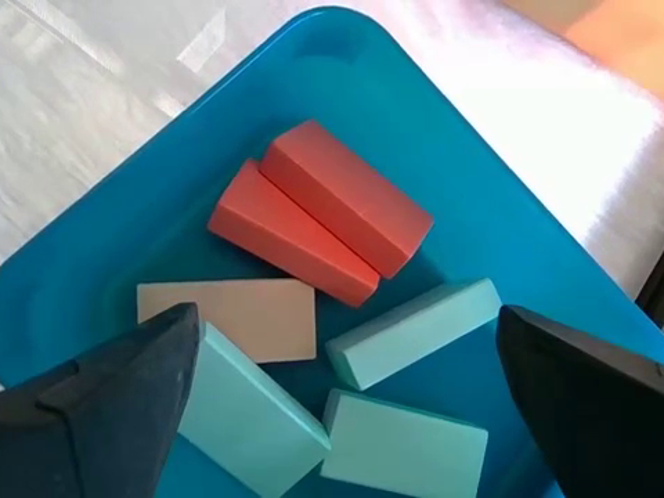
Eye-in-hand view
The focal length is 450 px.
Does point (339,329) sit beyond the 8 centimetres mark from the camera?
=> Yes.
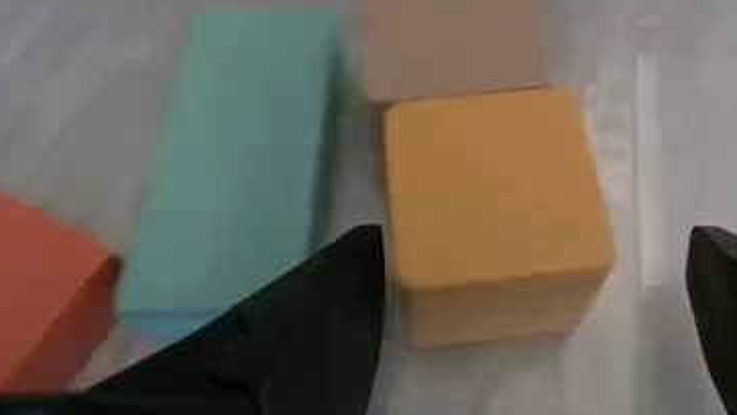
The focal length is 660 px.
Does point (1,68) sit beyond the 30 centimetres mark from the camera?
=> No.
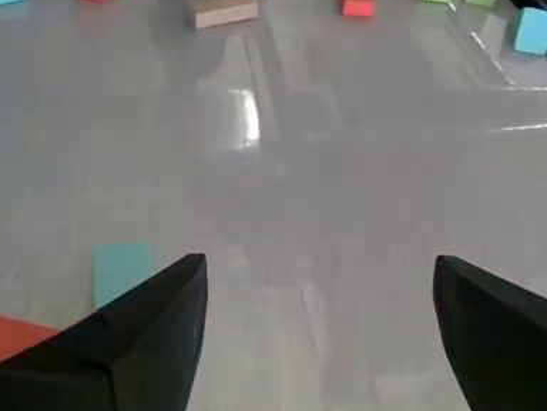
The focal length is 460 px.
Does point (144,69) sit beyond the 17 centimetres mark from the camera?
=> Yes.
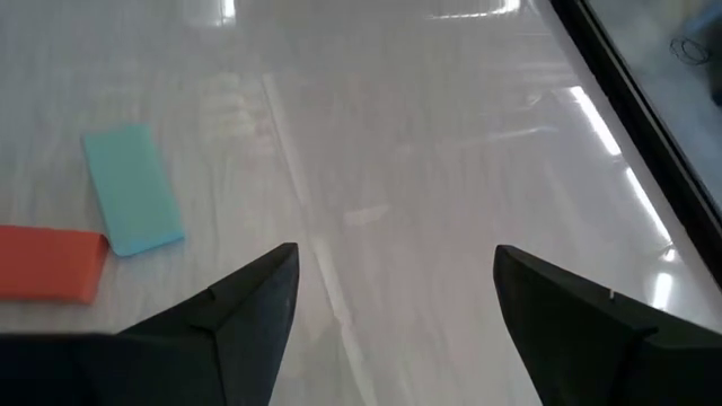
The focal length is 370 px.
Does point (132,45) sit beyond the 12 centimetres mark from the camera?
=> Yes.
